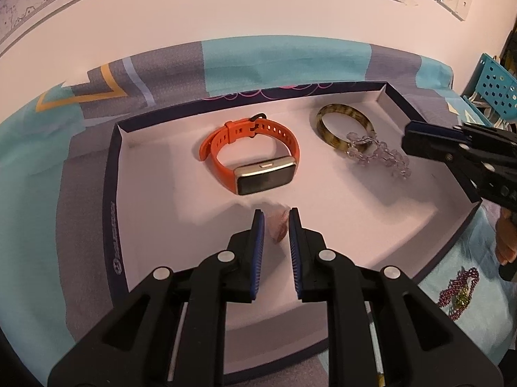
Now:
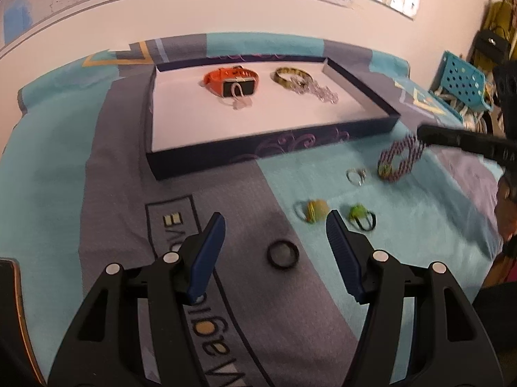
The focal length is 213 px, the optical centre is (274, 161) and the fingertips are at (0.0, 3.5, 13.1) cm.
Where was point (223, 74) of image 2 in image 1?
[233, 134]
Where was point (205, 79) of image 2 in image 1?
[203, 146]
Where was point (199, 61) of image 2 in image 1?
[194, 107]
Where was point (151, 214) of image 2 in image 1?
out of view
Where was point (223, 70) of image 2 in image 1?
[233, 126]
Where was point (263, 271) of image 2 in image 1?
out of view
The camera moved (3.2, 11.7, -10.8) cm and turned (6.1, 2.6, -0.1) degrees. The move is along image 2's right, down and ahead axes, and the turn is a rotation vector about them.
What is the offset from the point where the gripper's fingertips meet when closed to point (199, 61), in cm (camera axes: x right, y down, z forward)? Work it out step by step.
Match in image 1: (194, 107)
Lens distortion: too large to triangulate
Depth ~ 26.9 cm
Right of the camera ~ -10.9 cm
Down from the camera ~ -14.5 cm
From the fingertips = (right, down, depth) - fingertips = (-10.9, -14.5, 26.9) - (0.0, 3.5, 13.1) = (-10.9, -18.0, 13.8) cm
If I closed now, would that point be between the fingertips? no
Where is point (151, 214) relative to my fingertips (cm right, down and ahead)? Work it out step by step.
Match in image 1: out of view, so can't triangulate
Depth ~ 13.6 cm
Right of the camera ~ -9.2 cm
Down from the camera ~ 4.0 cm
From the fingertips = (right, down, depth) - fingertips = (-9.2, 4.0, 13.6) - (0.0, 3.5, 13.1) = (-9.2, 0.5, 0.5) cm
If I closed now, would that point be between the fingertips? no
